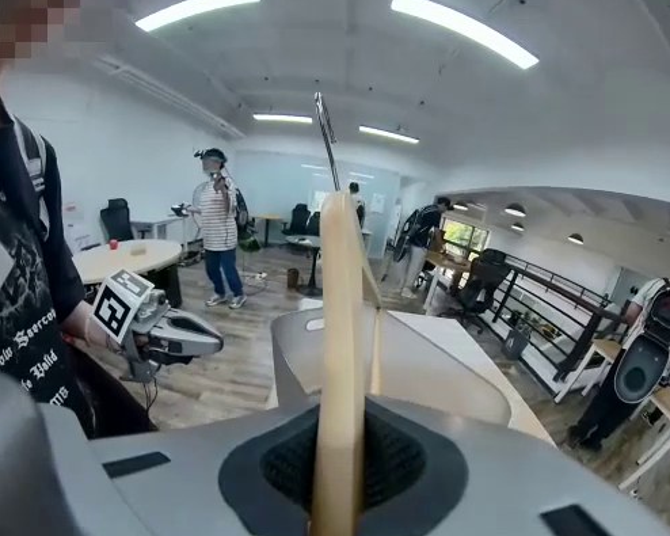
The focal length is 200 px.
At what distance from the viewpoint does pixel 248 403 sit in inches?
49.30

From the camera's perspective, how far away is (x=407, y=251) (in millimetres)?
3376

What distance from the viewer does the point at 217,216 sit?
2084mm

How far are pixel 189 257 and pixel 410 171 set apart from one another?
20.295ft

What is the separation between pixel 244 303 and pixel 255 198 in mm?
4557

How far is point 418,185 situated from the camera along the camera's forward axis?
606.4 cm

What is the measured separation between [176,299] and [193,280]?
0.976 m

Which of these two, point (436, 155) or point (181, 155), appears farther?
point (436, 155)

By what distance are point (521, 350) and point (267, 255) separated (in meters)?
5.048

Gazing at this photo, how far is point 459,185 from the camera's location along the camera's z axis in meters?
4.652

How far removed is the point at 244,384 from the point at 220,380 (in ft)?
0.692

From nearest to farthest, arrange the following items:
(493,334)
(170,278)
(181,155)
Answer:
1. (170,278)
2. (493,334)
3. (181,155)

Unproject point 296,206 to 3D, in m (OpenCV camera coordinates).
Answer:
(-1.134, -1.801, 5.949)

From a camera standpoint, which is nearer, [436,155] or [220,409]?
[220,409]

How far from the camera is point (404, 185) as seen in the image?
6.143 m

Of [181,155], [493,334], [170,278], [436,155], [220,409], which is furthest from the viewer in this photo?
[436,155]

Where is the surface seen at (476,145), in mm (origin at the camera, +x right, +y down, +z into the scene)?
(3222, -2947, 3888)

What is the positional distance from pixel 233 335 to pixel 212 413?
0.915 meters

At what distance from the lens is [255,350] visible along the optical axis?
1.800 m

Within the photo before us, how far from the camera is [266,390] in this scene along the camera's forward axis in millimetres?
1396

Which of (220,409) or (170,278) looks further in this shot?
(170,278)

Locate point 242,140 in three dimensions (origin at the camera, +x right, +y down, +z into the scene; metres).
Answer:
(-2.877, -4.003, 5.702)

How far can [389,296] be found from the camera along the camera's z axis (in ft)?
11.126
